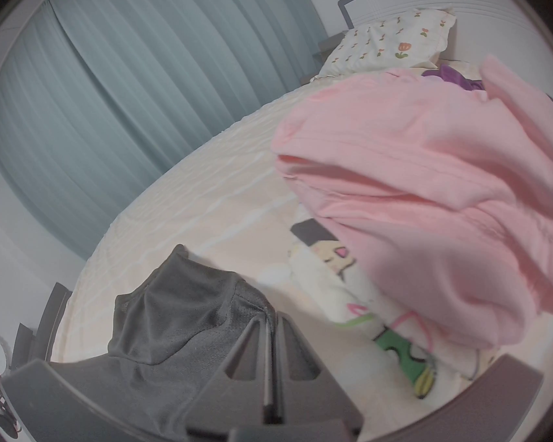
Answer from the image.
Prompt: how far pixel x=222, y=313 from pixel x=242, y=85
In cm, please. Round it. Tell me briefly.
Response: About 134 centimeters apart.

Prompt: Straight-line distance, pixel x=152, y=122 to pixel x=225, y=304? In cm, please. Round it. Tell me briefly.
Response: About 139 centimeters.

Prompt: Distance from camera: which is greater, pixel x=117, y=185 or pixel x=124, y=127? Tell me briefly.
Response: Pixel x=117, y=185 is the farther one.

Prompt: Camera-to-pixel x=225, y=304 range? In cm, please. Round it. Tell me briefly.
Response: 11 centimeters.

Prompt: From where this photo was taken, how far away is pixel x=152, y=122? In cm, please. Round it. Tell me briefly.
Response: The camera is 91 centimeters from pixel x=152, y=122.

